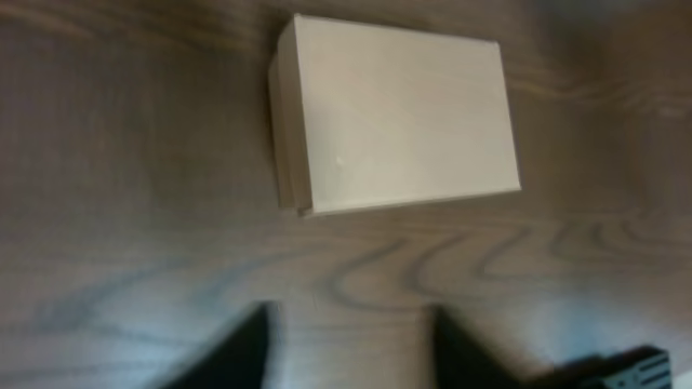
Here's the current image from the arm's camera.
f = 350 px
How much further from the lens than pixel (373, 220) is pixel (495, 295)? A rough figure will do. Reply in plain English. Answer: Behind pixel (373, 220), at a greater camera distance, sits pixel (495, 295), by 63 millimetres.
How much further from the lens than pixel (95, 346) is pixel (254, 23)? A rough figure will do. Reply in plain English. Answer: Behind pixel (95, 346), at a greater camera distance, sits pixel (254, 23), by 66 millimetres.
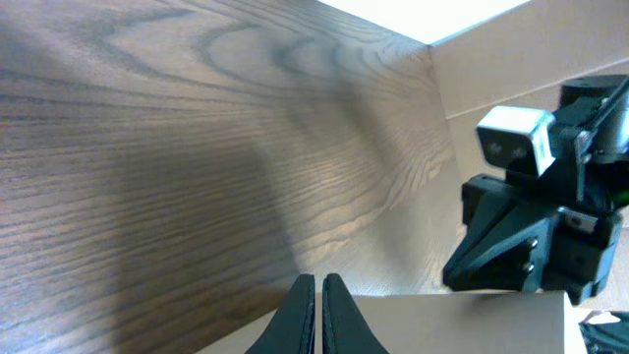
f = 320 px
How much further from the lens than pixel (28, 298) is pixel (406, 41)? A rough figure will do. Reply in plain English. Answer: Behind pixel (28, 298), at a greater camera distance, sits pixel (406, 41), by 612 millimetres.
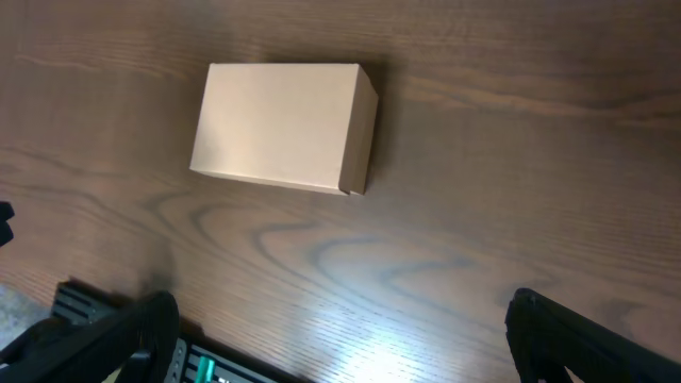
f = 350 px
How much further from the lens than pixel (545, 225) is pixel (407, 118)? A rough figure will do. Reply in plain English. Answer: Behind pixel (545, 225), at a greater camera distance, sits pixel (407, 118), by 66 millimetres.
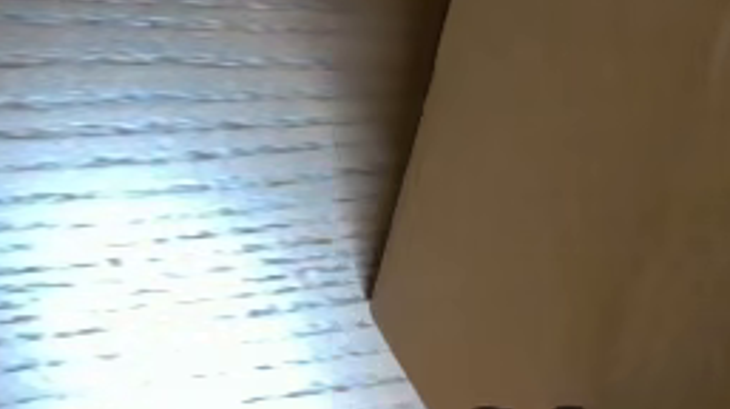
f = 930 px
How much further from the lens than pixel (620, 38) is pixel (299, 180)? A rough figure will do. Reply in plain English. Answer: Behind pixel (620, 38), at a greater camera distance, sits pixel (299, 180), by 49 millimetres.
